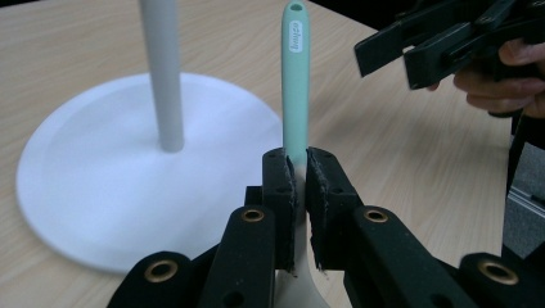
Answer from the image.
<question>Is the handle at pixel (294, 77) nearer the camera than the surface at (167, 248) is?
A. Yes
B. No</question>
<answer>A</answer>
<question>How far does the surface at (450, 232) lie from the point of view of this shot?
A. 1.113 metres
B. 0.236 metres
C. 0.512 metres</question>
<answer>B</answer>
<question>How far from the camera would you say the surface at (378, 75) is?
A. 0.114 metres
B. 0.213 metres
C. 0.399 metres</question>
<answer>C</answer>
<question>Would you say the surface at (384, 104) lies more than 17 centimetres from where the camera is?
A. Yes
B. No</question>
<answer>A</answer>
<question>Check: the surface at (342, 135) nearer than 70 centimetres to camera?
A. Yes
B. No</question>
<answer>A</answer>
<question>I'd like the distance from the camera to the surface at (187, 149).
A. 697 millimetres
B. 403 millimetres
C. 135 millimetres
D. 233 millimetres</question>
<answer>D</answer>
